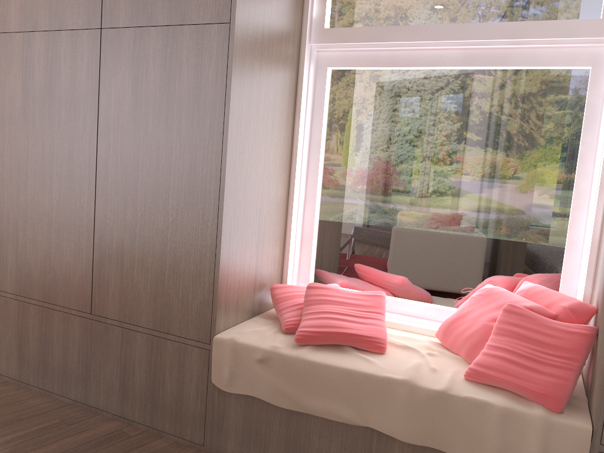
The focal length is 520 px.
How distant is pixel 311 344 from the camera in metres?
2.13

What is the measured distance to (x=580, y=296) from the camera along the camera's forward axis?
2209 millimetres

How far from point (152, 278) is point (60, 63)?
1.11m

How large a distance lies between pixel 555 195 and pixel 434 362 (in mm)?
911

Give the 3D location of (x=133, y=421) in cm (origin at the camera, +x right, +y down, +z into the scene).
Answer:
(-78, 91, 243)

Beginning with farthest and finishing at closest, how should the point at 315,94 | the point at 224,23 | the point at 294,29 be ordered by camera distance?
the point at 315,94 > the point at 294,29 > the point at 224,23

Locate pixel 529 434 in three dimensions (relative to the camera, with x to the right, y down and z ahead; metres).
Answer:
(0.74, 0.67, 1.70)

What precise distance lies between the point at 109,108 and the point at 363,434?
68.9 inches

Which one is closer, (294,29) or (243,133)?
(243,133)

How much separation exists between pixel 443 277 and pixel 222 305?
41.7 inches

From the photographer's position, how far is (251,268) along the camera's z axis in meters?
2.42

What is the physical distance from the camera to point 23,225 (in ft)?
8.68

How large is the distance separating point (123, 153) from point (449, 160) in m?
1.49

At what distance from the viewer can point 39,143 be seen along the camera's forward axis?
2556 mm

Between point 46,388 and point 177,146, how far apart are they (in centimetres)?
147

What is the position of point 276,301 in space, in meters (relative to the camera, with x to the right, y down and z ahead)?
(-0.12, 0.36, 2.47)

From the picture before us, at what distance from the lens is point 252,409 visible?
215 centimetres

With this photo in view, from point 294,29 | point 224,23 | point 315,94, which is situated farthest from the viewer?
point 315,94

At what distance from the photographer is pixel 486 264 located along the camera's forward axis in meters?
2.41

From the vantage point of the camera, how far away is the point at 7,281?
273 centimetres

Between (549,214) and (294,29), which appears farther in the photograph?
(294,29)

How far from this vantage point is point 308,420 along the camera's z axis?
6.71 feet

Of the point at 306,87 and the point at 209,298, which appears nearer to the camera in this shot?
the point at 209,298
